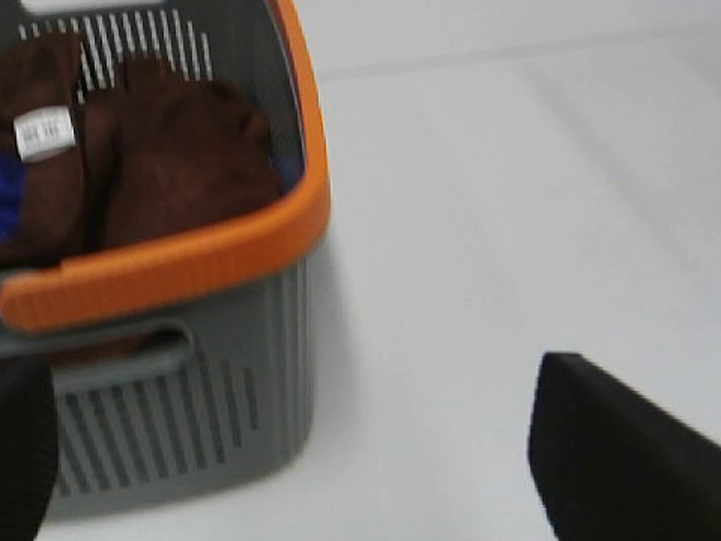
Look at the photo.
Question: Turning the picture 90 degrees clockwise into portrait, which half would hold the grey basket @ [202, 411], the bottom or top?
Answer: Top

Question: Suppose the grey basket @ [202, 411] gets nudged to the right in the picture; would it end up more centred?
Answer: Yes

